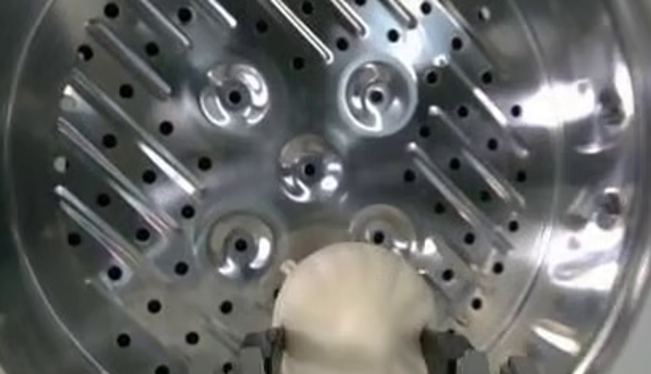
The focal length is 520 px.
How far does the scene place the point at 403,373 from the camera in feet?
0.739

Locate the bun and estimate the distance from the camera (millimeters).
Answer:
(350, 317), 227 millimeters

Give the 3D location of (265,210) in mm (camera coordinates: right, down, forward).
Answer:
(-31, 12, 265)

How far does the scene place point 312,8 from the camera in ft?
0.869

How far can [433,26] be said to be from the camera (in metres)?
0.279

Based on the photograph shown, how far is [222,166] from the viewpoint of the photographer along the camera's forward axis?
26.0 cm

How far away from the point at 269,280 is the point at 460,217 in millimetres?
110

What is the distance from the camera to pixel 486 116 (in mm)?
287

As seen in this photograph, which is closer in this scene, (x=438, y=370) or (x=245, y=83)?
(x=438, y=370)

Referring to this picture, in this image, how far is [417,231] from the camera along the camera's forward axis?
28.2 cm

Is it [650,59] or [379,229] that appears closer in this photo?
[650,59]

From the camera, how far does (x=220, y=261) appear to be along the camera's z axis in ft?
0.859

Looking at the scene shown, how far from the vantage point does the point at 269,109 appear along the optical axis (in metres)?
0.263

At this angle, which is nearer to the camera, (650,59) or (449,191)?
(650,59)

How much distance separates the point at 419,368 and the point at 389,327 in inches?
0.92

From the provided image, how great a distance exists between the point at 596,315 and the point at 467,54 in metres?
0.147

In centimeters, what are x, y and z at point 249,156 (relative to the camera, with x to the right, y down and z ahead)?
(-3.8, -1.5, 26.2)

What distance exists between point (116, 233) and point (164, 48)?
91 millimetres
